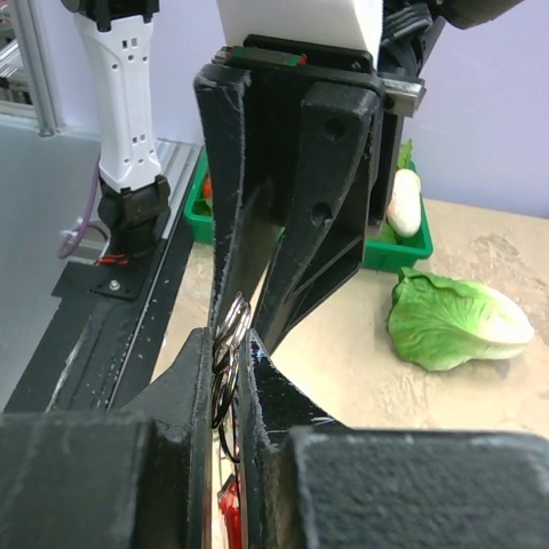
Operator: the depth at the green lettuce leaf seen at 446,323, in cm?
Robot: The range from the camera to the green lettuce leaf seen at 446,323 is 55.8 cm.
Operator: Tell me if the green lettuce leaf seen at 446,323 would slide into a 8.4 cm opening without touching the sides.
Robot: No.
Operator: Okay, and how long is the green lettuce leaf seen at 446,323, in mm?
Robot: The physical length of the green lettuce leaf seen at 446,323 comes to roughly 169 mm.
